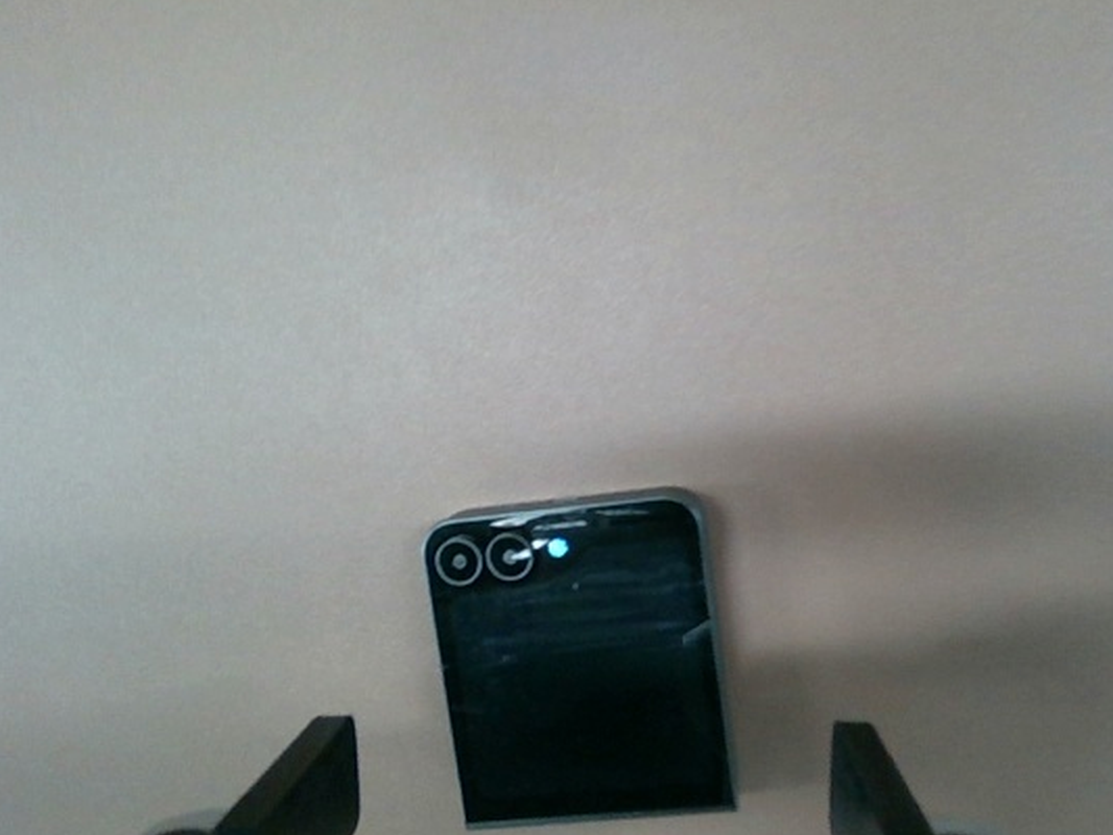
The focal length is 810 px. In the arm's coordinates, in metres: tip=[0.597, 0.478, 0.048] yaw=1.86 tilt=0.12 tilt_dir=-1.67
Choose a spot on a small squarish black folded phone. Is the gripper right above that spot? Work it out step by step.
Small squarish black folded phone: at (583, 656)
Where the gripper would land: (631, 666)
Gap right in the picture ≈ -0.013 m
Gap up in the picture ≈ 0.003 m
Picture right, in the arm's axes = (cos(yaw), sin(yaw)) = (cos(1.86), sin(1.86)) = (-0.285, 0.958)
Picture up, in the arm's axes = (-sin(yaw), cos(yaw)) = (-0.958, -0.285)
Move = gap right × picture right + gap up × picture up = -0.013 × (-0.285, 0.958) + 0.003 × (-0.958, -0.285) = (0.001, -0.013) m
Goal = tip + move = (0.597, 0.478) + (0.001, -0.013) = (0.598, 0.465) m
Length of the move = √(0.001² + (-0.013)²) = 0.013 m
Lined up (within 0.02 m)? 0.013 < 0.02, so yes
